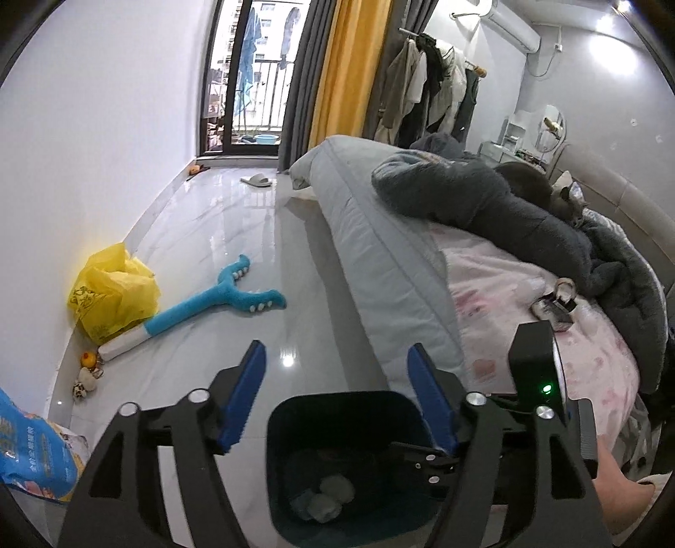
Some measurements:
How much distance separates the camera from the yellow crumpled plastic bag at x=112, y=295, in cm?
Answer: The yellow crumpled plastic bag at x=112, y=295 sits about 51.4 centimetres away.
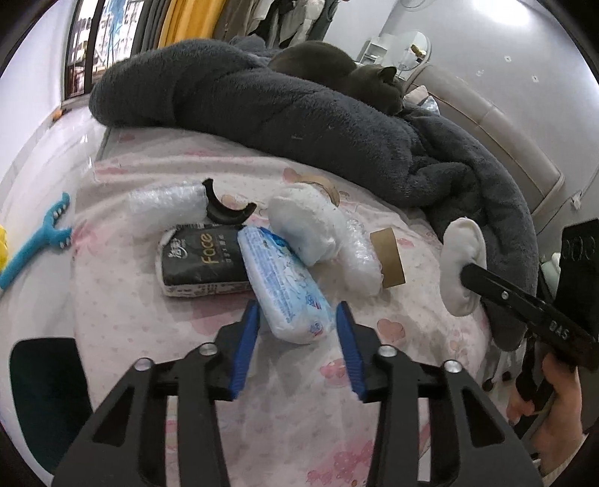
How much distance separates the camera from the pink patterned bed sheet at x=150, y=337, in cm?
Answer: The pink patterned bed sheet at x=150, y=337 sits about 11.0 centimetres away.
